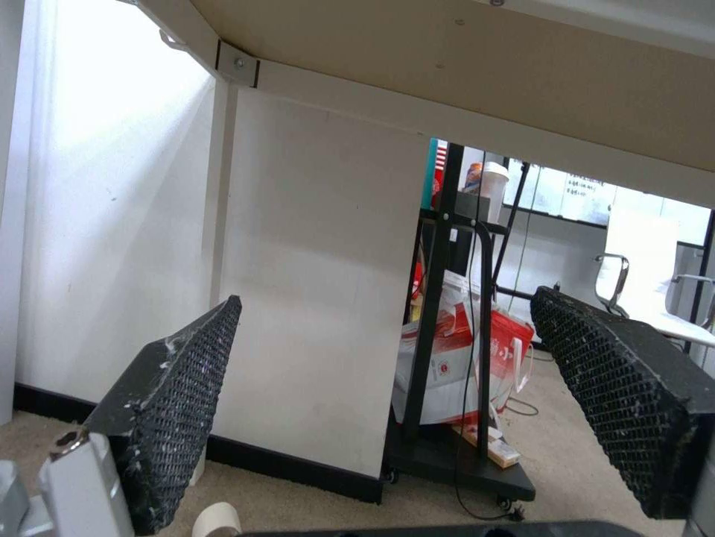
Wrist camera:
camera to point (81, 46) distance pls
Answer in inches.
30.2
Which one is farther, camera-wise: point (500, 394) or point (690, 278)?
point (690, 278)
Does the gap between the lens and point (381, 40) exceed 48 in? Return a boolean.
False
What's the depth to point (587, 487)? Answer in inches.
45.9
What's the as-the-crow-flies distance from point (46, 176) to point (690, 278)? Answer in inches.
126.4
